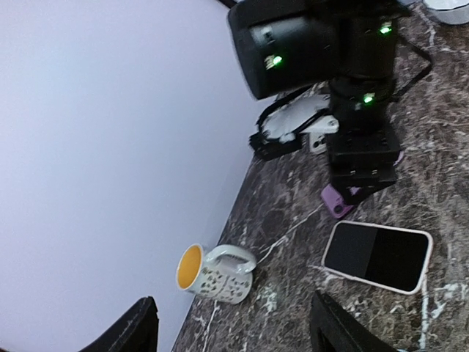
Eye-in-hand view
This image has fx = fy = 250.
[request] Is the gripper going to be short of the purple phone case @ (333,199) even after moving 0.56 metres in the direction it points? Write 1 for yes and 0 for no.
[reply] 0
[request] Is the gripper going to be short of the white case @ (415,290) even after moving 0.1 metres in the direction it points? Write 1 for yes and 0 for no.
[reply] 0
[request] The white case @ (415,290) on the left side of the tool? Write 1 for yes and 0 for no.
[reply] 0
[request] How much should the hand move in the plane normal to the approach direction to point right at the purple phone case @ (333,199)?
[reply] Go 6.4 inches right and 3.9 inches down.
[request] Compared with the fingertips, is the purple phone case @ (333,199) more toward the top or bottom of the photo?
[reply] The purple phone case @ (333,199) is closer to the top edge than the fingertips.
